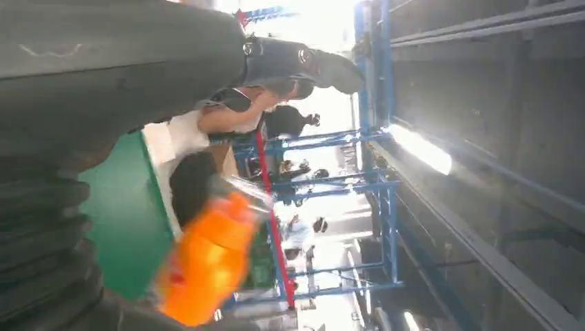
- the depth at pixel column 90, row 176?
- 58.6 cm.
- Please report the distance between the lens and pixel column 134, row 295.
- 66.7 cm.
- How far apart are pixel column 134, row 295 and pixel column 90, row 176 in real space, point to point?
- 28.9 cm.
